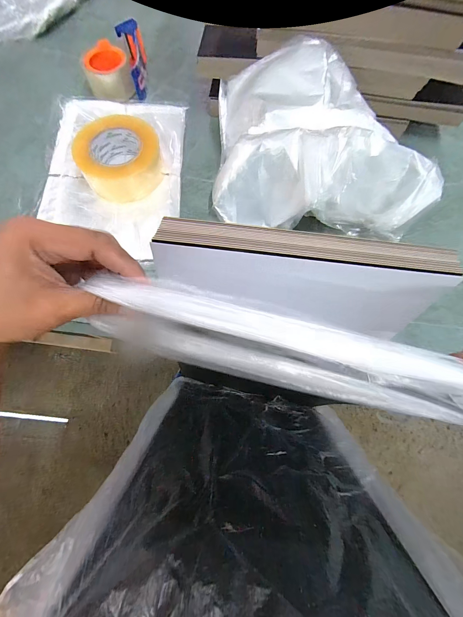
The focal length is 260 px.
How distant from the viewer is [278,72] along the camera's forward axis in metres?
0.374

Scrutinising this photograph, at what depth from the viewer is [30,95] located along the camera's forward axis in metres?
0.515

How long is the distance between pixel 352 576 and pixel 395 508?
8.8 centimetres

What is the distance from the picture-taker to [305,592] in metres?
0.175

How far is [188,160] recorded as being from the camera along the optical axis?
0.478 meters

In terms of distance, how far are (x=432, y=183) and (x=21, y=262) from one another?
1.526 ft

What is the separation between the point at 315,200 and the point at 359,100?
18.4cm

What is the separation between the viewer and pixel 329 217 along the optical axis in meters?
0.400

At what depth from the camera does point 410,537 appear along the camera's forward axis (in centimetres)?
22.1

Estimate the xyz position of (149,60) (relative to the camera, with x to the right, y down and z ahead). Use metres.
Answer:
(-0.183, -0.552, 0.573)

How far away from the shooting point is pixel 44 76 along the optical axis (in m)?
0.531

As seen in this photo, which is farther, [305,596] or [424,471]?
[424,471]

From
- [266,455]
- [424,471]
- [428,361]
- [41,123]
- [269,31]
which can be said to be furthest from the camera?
[424,471]

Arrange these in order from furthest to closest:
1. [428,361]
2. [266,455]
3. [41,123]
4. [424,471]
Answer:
1. [424,471]
2. [41,123]
3. [266,455]
4. [428,361]

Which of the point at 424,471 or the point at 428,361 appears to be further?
the point at 424,471

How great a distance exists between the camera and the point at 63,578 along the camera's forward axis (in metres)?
0.162

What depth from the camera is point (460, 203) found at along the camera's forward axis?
460 millimetres

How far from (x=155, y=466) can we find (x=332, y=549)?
7.04 inches

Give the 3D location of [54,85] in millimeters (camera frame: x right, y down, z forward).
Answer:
(-366, -461, 532)

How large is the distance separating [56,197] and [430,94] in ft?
2.162

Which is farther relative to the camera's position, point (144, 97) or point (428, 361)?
point (144, 97)

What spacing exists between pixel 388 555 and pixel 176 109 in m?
0.697

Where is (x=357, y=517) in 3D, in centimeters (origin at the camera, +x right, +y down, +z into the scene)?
(11.8, 19.6, 24.3)
